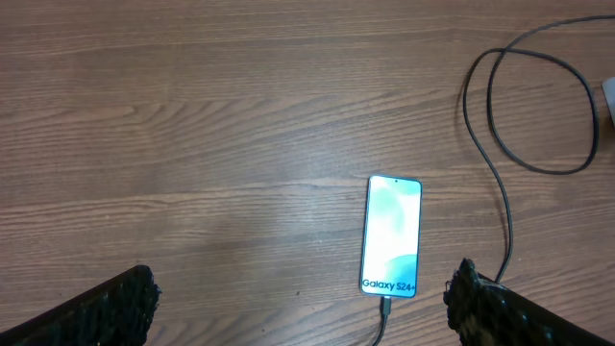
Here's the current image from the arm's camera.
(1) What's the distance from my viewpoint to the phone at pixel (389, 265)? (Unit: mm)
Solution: 413 mm
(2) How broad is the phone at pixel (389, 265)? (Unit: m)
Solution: 0.074 m
